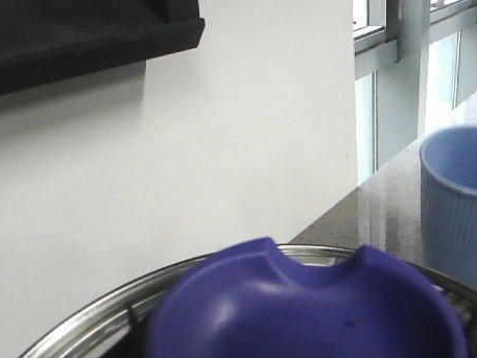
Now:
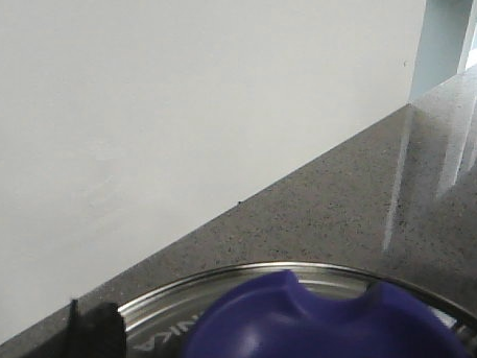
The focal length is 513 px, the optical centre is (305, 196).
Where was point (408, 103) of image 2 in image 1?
[357, 187]
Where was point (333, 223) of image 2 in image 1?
hidden
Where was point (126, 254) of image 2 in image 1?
out of view
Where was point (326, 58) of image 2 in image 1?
[272, 170]
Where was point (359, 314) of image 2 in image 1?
moved
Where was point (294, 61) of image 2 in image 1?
[244, 178]
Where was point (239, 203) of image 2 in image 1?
hidden
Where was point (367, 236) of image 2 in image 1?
hidden
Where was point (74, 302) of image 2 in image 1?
out of view
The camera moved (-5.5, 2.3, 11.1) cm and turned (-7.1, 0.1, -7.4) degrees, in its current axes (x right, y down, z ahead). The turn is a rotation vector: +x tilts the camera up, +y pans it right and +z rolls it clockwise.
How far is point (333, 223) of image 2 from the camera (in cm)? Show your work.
Same point in image 1: hidden, so can't triangulate
Depth ≈ 49.0 cm
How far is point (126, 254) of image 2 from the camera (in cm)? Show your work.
Same point in image 1: out of view, so can't triangulate
Depth ≈ 41.1 cm
